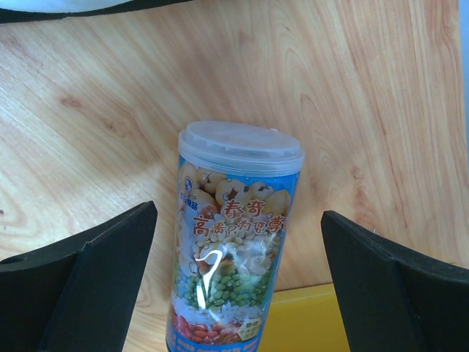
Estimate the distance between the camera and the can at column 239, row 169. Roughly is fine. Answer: That's 0.12m.
